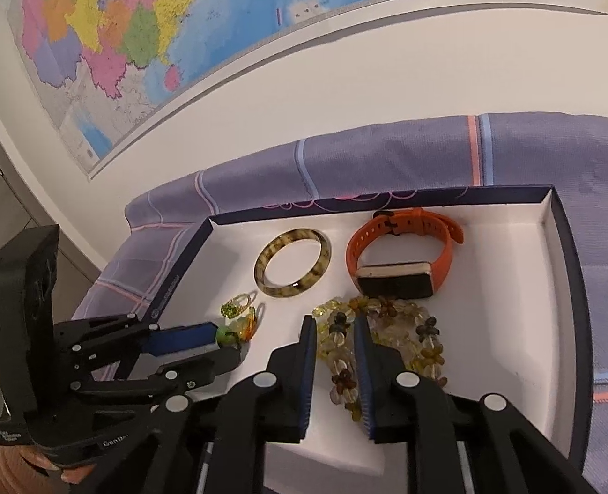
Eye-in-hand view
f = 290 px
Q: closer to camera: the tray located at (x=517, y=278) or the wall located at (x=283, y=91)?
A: Closer: the tray
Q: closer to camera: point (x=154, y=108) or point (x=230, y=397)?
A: Closer: point (x=230, y=397)
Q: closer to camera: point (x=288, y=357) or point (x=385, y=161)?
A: Closer: point (x=288, y=357)
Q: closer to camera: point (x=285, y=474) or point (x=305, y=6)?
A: Closer: point (x=285, y=474)
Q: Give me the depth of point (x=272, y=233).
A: I'd estimate 10.1 inches.
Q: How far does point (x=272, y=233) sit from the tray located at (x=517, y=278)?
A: 7.8 inches or so.
